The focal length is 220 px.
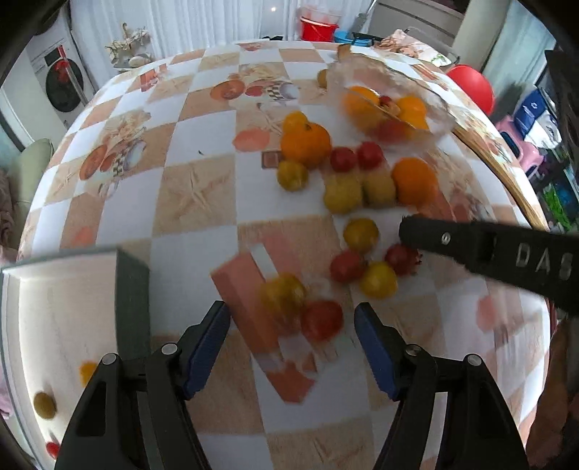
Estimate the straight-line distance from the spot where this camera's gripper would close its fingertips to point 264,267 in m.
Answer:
0.028

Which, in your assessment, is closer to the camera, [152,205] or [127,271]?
[127,271]

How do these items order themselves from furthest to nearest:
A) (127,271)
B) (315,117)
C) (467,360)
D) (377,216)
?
(315,117), (377,216), (127,271), (467,360)

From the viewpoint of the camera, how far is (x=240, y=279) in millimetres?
130

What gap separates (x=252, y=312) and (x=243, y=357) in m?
0.027

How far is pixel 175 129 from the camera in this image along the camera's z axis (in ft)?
0.579

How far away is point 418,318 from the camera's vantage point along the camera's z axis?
0.125 m

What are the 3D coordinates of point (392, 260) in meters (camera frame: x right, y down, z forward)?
(0.062, 0.008, 0.127)

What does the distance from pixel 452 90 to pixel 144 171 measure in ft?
1.685

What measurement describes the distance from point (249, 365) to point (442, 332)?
0.130 meters

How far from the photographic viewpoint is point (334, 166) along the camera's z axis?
0.157 m

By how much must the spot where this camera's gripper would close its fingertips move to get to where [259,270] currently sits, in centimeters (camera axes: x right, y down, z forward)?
(-1.9, -2.1, 0.2)

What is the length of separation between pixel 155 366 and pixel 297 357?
78 mm

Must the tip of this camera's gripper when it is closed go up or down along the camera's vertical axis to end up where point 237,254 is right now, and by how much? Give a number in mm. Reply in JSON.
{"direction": "up", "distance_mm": 30}

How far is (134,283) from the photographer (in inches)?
4.15

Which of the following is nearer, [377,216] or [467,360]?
[467,360]

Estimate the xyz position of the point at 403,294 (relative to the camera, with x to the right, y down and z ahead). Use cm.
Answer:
(7.3, 3.1, 13.1)

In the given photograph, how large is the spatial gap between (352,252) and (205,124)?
17.7cm

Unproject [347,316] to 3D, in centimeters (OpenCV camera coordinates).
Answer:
(3.3, 4.1, 12.5)

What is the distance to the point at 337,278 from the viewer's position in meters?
0.128

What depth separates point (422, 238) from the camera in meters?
0.107

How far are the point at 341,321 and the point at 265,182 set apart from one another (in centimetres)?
10.7

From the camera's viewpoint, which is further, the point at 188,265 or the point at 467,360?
the point at 188,265

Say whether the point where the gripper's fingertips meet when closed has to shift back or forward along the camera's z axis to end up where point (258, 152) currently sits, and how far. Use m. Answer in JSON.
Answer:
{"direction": "forward", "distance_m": 0.036}

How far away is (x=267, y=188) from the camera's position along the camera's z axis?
6.06 inches

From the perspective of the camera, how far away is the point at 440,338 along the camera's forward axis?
0.120 meters

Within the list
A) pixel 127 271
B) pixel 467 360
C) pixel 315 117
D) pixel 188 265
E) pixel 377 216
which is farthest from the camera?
pixel 315 117
